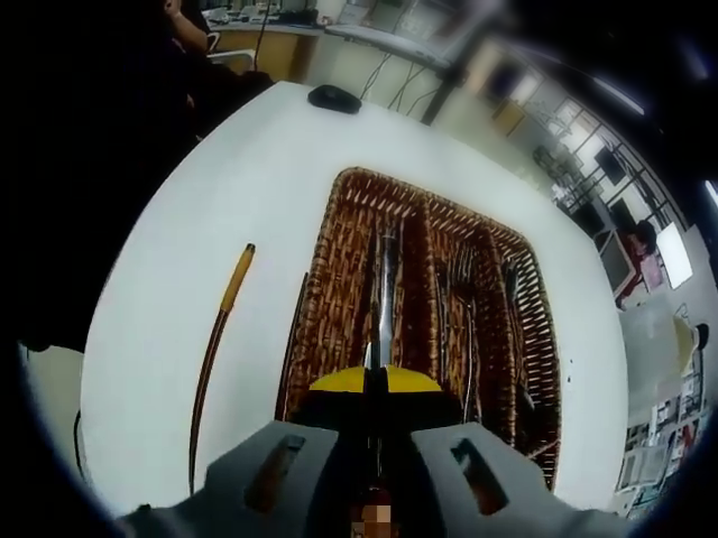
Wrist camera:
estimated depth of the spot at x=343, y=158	11 inches
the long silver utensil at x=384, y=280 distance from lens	8 inches
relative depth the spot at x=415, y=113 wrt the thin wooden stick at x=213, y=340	98 inches
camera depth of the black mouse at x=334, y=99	14 inches
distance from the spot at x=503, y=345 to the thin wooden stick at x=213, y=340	9 inches
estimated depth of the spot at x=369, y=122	15 inches
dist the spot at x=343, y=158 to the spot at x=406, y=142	6 inches
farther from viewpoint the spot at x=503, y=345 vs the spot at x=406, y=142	the spot at x=406, y=142
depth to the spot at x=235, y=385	5 inches
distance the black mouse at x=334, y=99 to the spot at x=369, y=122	3 inches
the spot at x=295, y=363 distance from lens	4 inches
